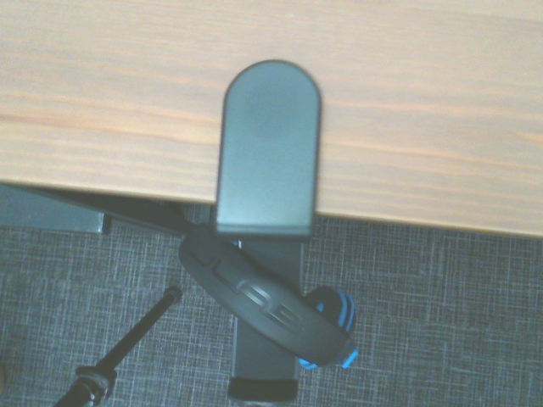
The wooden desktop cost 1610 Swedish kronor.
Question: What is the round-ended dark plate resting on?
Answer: The wooden desktop

Question: What's the depth of the spot at pixel (521, 233) in this frame?
Answer: approx. 0.206 m

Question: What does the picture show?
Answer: A downward view of a wooden desk edge with a dark, round-ended holder on it, and a black headset with a blue-trimmed part hanging below over a grey textured floor.

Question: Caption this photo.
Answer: A headset hangs from a dark holder at the edge of a wooden desk.

Question: What is the depth separation between the spot at pixel (305, 205) and the spot at pixel (11, 307), the farther of the two?
Answer: approx. 0.810 m

Question: how far away is the spot at pixel (28, 26) from the camera in this shot
Answer: approx. 0.215 m

Question: What's the range from the camera to the point at (267, 144)?
Answer: approx. 0.199 m

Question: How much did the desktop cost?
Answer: 1610 Swedish kronor

